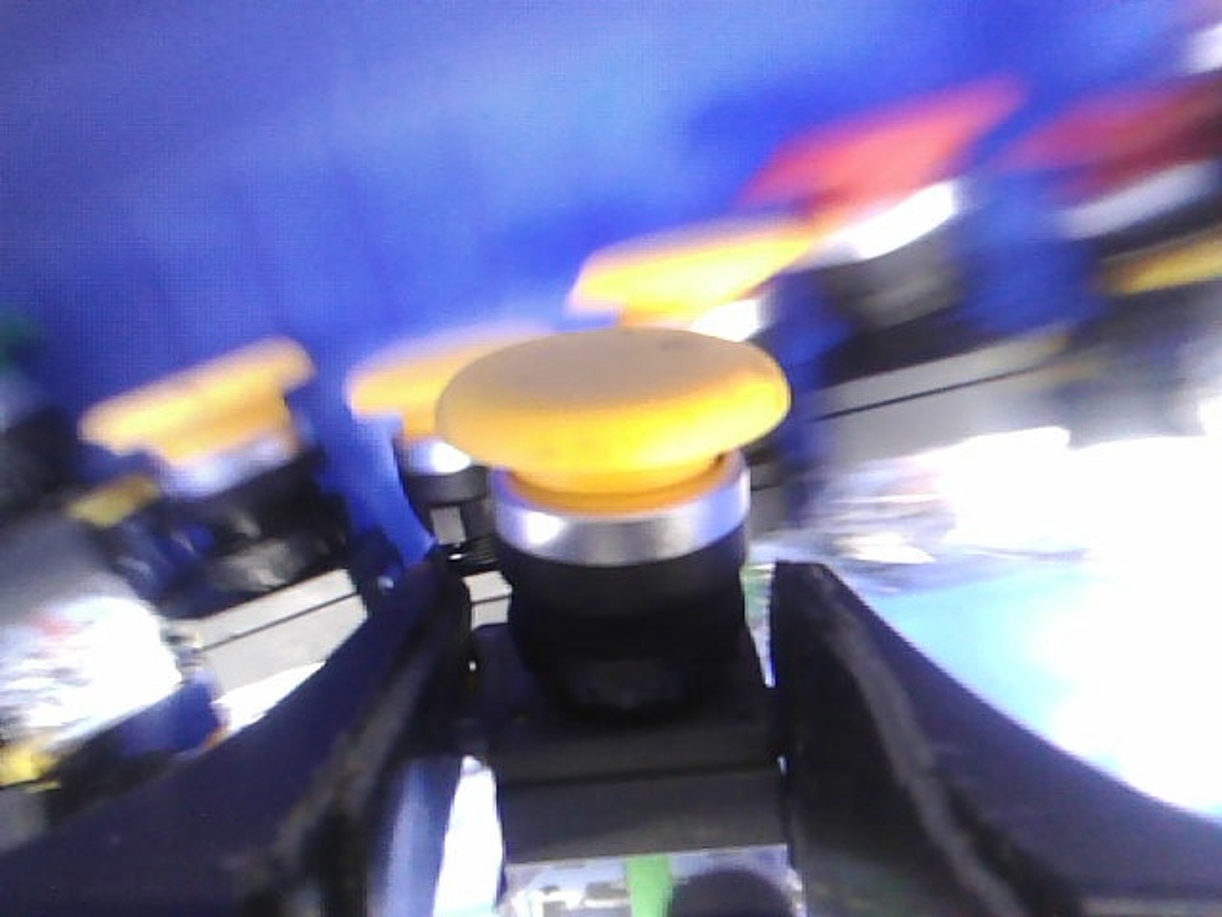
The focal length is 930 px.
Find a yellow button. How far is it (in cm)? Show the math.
Location: (608, 409)
Endpoints: (438, 411), (785, 411)
Size in pixels = 785 - 438 = 347 px
Real size ≈ 3.4 cm
Distance from the camera = focal length × real size / size in pixels = 930 × 3.4 / 347 = 9.1 cm
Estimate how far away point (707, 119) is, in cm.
17.3
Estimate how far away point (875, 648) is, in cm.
8.3
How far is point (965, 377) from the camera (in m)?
0.167
